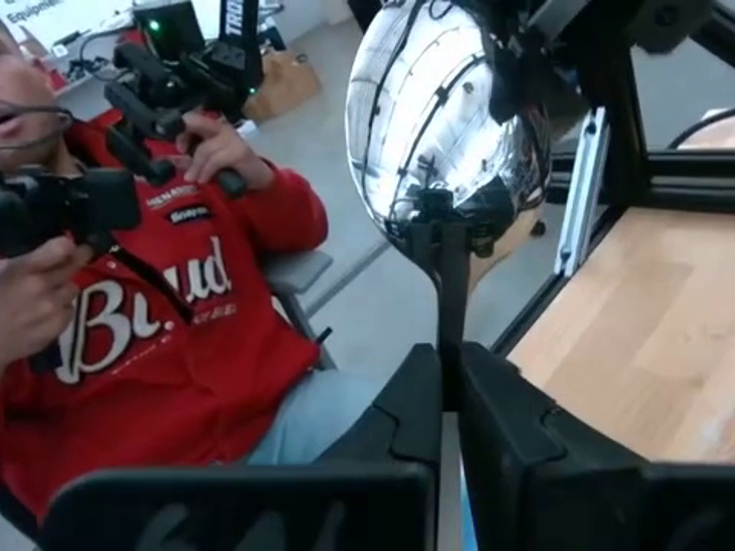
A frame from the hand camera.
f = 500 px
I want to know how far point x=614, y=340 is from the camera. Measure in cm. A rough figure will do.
36

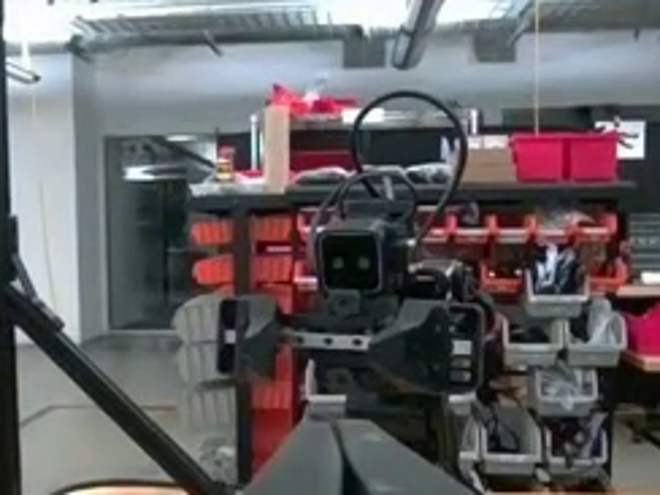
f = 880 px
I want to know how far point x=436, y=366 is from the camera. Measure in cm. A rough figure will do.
56

